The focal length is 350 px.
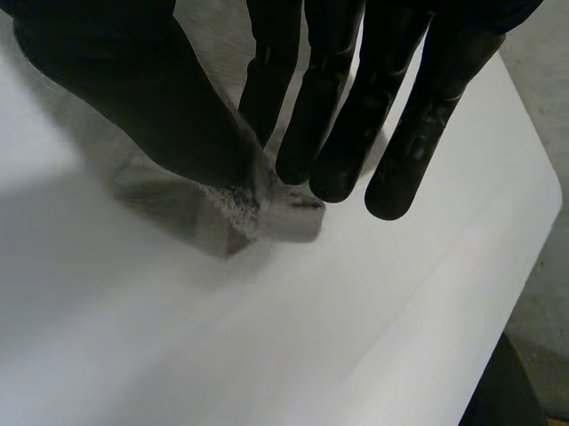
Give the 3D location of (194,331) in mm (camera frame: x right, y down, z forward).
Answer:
(-53, 74, 213)

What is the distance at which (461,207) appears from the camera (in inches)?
16.08

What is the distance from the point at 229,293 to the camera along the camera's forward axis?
228 mm

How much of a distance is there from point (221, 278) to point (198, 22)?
0.190 metres

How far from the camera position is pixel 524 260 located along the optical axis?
1.567ft

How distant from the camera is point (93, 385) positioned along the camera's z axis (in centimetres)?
18.2

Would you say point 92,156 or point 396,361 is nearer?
point 92,156

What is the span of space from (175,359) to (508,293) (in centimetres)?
41.4

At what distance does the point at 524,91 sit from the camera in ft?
1.942

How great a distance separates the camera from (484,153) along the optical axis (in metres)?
0.471

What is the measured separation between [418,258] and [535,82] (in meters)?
0.454

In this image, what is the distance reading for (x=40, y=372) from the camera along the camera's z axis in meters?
0.171

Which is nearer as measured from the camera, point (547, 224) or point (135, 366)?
point (135, 366)

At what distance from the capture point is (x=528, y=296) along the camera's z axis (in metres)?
0.761

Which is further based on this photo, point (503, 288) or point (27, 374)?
point (503, 288)

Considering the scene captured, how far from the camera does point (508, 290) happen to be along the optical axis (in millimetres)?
434

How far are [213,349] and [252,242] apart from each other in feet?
0.238

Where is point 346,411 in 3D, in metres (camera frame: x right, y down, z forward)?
(0.049, 0.153, 0.263)

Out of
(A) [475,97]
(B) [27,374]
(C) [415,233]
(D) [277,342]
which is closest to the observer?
(B) [27,374]

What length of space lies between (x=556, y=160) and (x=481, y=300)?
0.383m

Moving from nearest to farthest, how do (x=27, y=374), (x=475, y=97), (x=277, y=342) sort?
(x=27, y=374) → (x=277, y=342) → (x=475, y=97)

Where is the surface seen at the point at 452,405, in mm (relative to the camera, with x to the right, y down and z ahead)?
(164, 188, 334)

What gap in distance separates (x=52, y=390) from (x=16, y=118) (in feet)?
0.459
